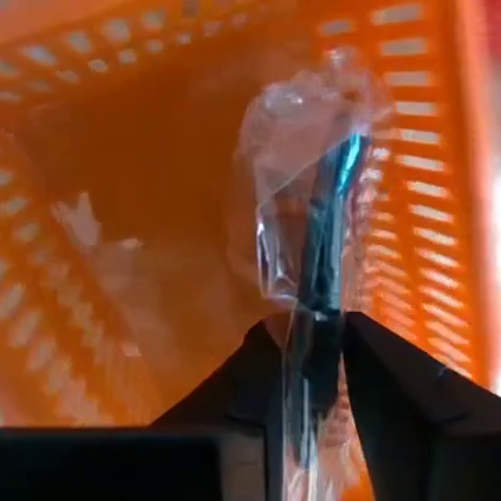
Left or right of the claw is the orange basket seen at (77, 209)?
Left.
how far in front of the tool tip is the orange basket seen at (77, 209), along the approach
1.0 in.
